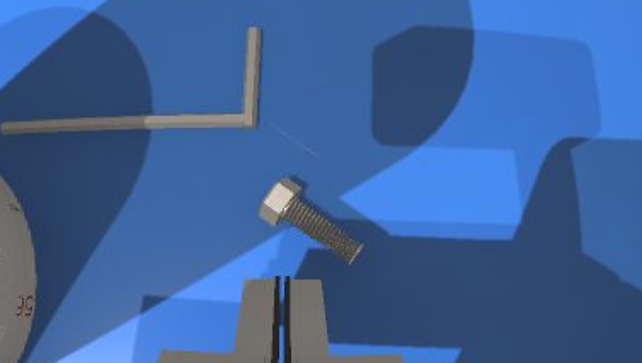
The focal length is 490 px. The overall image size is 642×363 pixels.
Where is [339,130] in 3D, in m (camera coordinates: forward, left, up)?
(0.119, -0.005, 0.012)

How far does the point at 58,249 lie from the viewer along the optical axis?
11.3 centimetres

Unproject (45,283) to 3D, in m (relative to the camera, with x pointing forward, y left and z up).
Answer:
(0.111, 0.070, -0.026)

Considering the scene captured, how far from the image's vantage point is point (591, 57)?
0.12 meters

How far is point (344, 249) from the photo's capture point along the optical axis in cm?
10.7

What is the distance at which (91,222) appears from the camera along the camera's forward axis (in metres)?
0.11

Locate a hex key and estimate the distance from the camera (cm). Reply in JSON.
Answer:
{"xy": [164, 120], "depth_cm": 11.7}

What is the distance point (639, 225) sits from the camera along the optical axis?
114mm

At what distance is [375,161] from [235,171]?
3.4 cm

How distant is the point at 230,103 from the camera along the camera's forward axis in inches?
4.77

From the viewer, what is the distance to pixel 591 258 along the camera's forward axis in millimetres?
112

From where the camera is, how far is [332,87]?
0.12 meters

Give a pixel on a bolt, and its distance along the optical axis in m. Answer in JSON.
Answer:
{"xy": [305, 218], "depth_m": 0.108}
